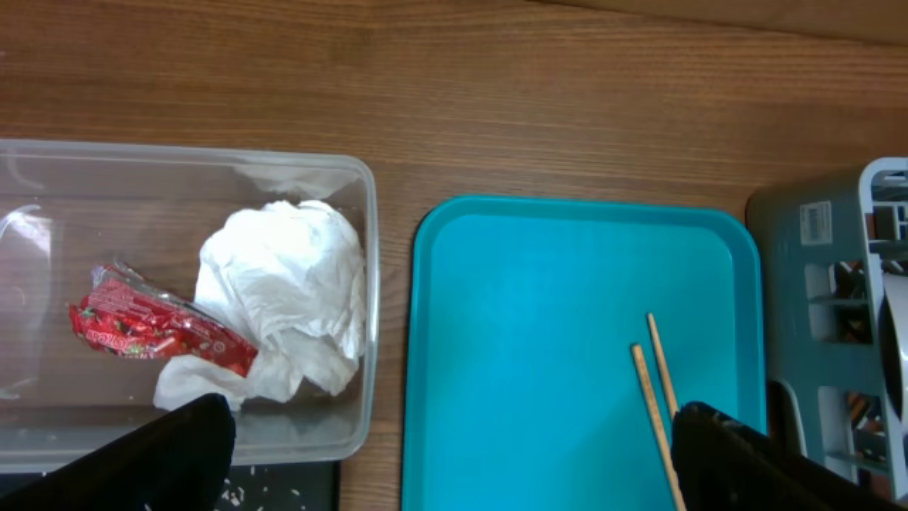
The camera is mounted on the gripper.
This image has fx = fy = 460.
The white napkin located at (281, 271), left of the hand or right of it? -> left
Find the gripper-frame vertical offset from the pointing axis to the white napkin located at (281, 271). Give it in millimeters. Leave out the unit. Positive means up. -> -90
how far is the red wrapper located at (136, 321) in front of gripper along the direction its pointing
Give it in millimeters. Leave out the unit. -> 200
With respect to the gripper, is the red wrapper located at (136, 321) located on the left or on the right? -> left
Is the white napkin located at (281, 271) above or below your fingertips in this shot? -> above
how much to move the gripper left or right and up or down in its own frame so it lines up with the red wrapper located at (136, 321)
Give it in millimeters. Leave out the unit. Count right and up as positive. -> -226, -111
